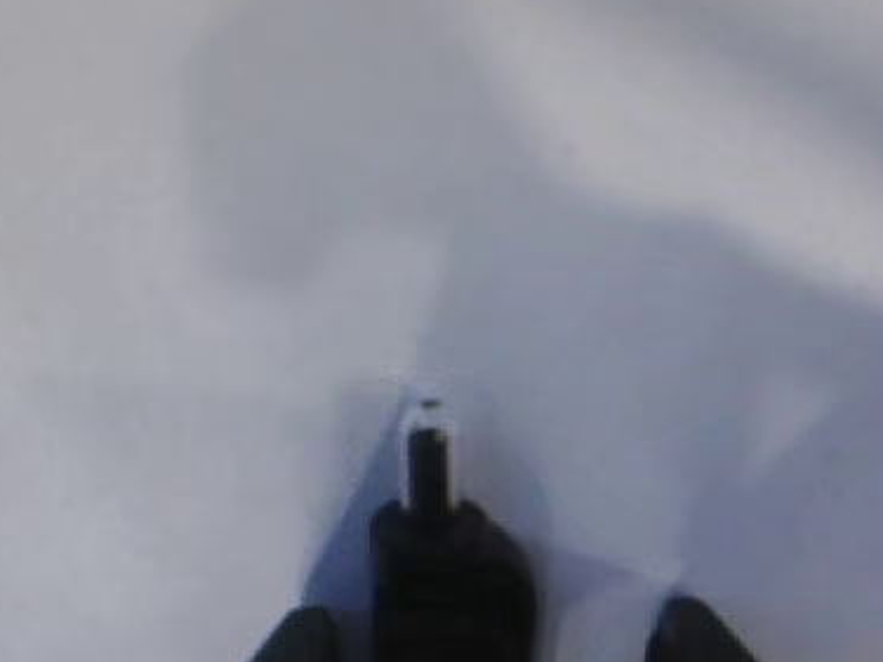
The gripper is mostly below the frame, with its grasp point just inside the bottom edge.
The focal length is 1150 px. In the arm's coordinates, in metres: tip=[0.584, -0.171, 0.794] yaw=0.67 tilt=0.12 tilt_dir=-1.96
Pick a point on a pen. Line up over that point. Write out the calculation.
Pen: at (453, 583)
Going straight down, the gripper lands at: (485, 637)
Offset right in the picture ~ -0.003 m
Offset up in the picture ~ 0.014 m
Picture right, in the arm's axes = (cos(yaw), sin(yaw)) = (cos(0.67), sin(0.67)) = (0.784, 0.621)
Picture up, in the arm's axes = (-sin(yaw), cos(yaw)) = (-0.621, 0.784)
Move = offset right * picture right + offset up * picture up = -0.003 * (0.784, 0.621) + 0.014 * (-0.621, 0.784) = (-0.011, 0.009) m
Target = tip + move = (0.584, -0.171) + (-0.011, 0.009) = (0.573, -0.162) m
Length of the move = sqrt((-0.011)**2 + 0.009**2) = 0.014 m
Lined up before the move (within 0.02 m)? 0.014 < 0.02, so yes
